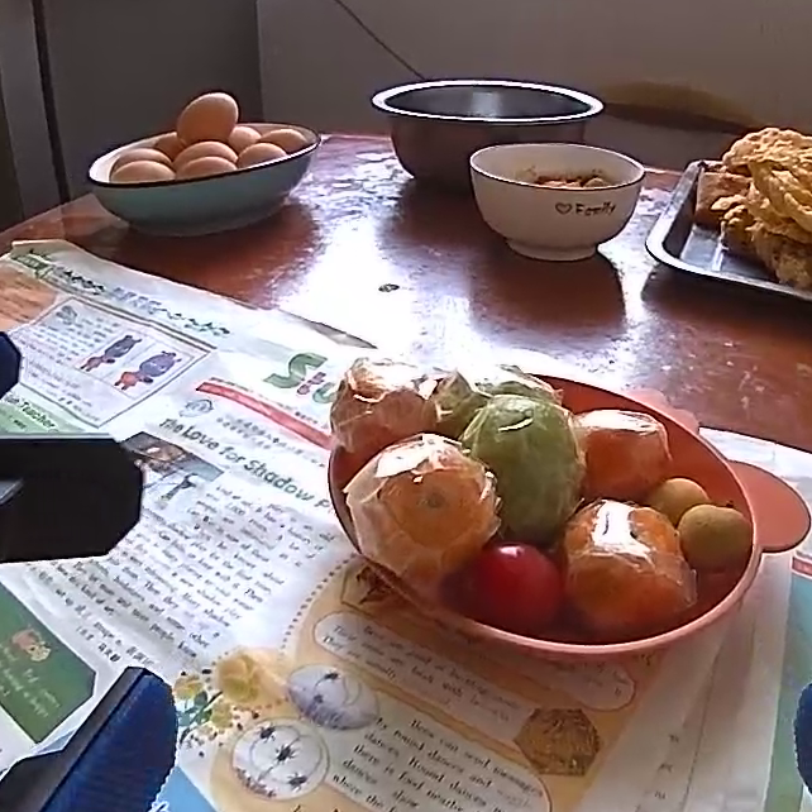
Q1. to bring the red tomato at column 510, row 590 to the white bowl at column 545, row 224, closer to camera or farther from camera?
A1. farther

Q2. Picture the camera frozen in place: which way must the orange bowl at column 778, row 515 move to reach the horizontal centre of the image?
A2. left

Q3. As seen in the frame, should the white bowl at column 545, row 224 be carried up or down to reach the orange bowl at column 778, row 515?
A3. down

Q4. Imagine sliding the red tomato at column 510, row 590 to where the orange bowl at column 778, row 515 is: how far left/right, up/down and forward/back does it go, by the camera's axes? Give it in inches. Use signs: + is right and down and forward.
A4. [+3.7, -0.8, +1.2]

